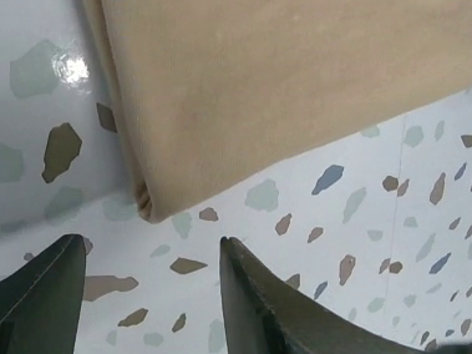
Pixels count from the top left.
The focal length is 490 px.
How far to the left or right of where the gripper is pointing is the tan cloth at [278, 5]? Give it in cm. right: 4.2
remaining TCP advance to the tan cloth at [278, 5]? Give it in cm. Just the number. 6.4
